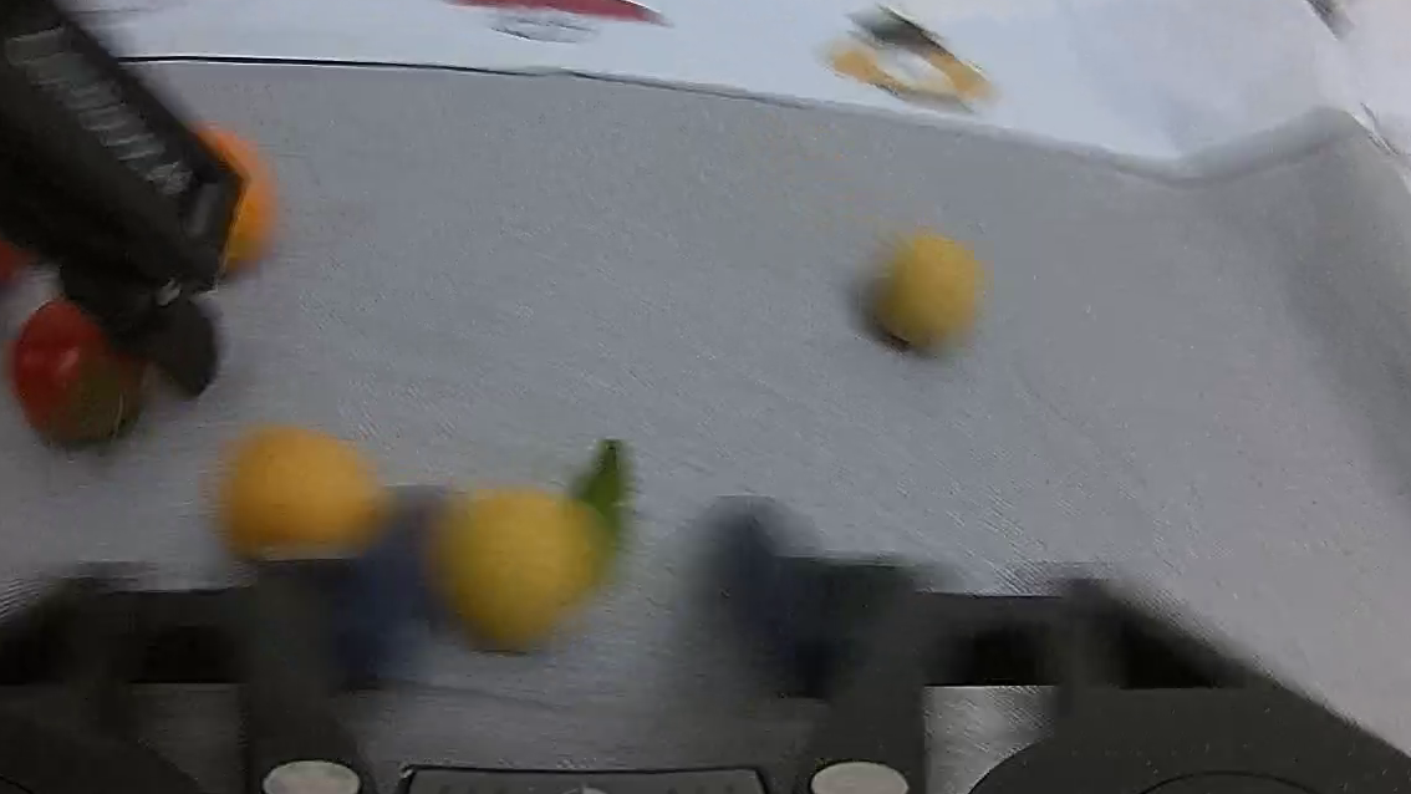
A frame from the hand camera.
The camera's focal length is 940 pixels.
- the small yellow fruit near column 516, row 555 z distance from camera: 5.5 inches
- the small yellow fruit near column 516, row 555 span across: 1.1 inches
